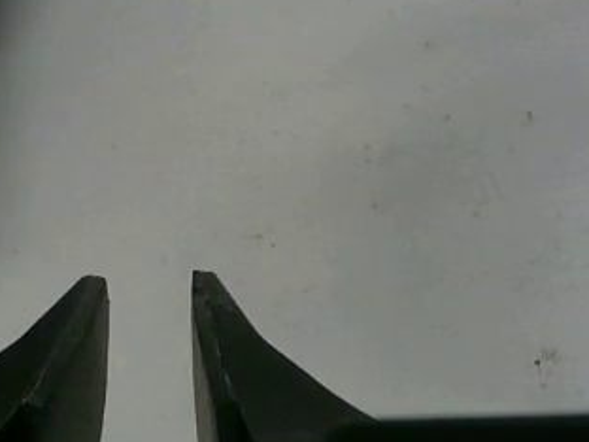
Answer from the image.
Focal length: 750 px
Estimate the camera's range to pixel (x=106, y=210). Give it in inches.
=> Approximately 14.1 in.
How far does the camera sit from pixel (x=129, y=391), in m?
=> The camera is 0.326 m from pixel (x=129, y=391).
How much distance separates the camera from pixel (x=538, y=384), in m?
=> Approximately 0.241 m.
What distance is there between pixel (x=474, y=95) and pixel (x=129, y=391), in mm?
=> The distance is about 188 mm.
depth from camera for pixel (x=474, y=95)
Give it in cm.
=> The depth is 27.1 cm.
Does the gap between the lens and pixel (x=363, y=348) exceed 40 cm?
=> no
